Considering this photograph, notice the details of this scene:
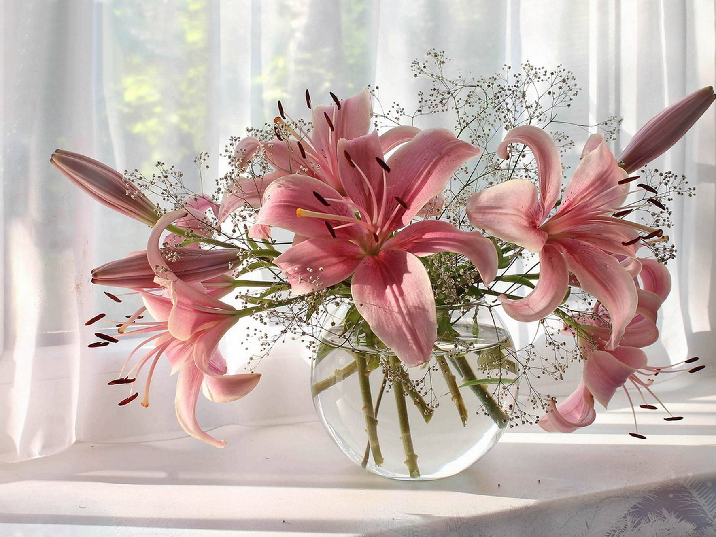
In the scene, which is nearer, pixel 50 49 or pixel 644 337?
pixel 644 337

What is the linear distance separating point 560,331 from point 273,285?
36 cm

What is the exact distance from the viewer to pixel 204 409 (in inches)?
45.8

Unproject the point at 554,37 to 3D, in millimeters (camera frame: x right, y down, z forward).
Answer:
(385, -452, 1301)

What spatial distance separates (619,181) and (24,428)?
0.91 meters

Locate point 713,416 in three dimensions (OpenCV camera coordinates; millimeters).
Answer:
(658, 274, 1224)

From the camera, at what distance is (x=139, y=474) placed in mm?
1004

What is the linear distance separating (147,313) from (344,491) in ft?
1.54

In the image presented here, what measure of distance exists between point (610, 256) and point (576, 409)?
266 millimetres

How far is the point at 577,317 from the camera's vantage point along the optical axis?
2.60 feet

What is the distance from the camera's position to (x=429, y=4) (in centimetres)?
121

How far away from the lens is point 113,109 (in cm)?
105

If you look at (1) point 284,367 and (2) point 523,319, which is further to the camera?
(1) point 284,367

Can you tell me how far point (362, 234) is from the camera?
24.2 inches

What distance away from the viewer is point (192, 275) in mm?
668

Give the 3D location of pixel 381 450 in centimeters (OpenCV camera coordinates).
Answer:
(3, 23, 84)

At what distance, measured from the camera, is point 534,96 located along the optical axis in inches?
50.5

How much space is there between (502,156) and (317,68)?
0.59 m

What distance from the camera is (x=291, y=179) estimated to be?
590mm

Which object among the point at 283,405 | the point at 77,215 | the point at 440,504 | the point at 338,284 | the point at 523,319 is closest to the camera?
the point at 523,319

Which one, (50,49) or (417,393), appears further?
(50,49)

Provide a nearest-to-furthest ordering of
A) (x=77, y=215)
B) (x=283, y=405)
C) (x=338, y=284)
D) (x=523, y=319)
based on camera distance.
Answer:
(x=523, y=319)
(x=338, y=284)
(x=77, y=215)
(x=283, y=405)

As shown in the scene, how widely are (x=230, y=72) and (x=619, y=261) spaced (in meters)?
0.71
